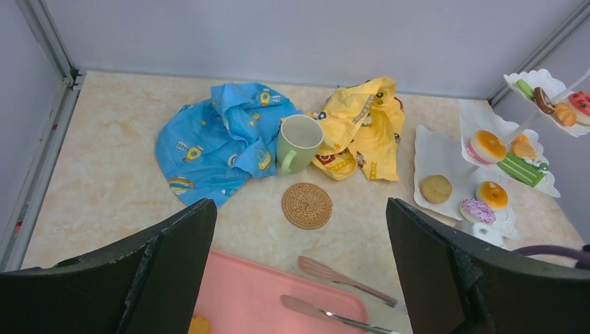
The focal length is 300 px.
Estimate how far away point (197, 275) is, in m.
0.123
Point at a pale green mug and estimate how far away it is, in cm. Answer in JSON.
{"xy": [302, 131], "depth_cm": 58.5}
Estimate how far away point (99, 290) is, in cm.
6.5
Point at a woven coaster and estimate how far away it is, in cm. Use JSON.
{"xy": [306, 198], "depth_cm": 58.7}
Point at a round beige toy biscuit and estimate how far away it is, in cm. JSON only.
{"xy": [435, 184], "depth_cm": 63.7}
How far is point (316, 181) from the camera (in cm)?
62.1
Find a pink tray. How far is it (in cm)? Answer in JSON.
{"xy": [242, 285], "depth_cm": 47.3}
